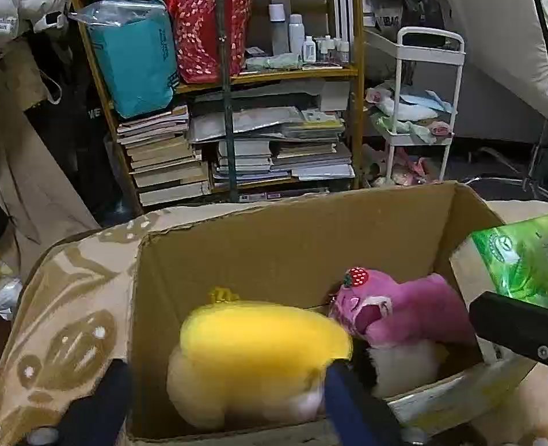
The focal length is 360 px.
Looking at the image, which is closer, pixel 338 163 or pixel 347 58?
pixel 347 58

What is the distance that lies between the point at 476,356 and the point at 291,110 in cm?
87.4

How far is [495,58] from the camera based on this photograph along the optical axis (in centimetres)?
76.6

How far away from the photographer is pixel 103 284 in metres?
0.348

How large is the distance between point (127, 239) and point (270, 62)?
67.3cm

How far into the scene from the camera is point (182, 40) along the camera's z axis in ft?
2.521

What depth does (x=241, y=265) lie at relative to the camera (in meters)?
0.253

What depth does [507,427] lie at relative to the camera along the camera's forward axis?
19.9 cm

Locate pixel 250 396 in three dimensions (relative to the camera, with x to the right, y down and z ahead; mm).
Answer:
(-9, 73, 138)

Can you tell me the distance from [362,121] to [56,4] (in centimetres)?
84.9

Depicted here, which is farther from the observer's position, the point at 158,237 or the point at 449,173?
the point at 449,173

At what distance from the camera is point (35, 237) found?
32.76 inches

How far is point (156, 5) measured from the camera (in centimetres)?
68.3

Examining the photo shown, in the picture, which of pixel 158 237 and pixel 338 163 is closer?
pixel 158 237

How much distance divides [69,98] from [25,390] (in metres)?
0.854

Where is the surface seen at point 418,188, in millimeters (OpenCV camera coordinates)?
(109, -28, 251)

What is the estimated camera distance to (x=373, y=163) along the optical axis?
111.6 centimetres

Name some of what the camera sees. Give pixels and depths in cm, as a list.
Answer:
- cardboard box (291, 242): 25.1 cm
- white cart (417, 110): 84.3 cm
- cluttered bookshelf (233, 70): 83.9 cm
- beige patterned blanket (60, 335): 29.7 cm
- strawberry (395, 313): 23.2 cm
- blurred yellow plush (263, 352): 13.9 cm
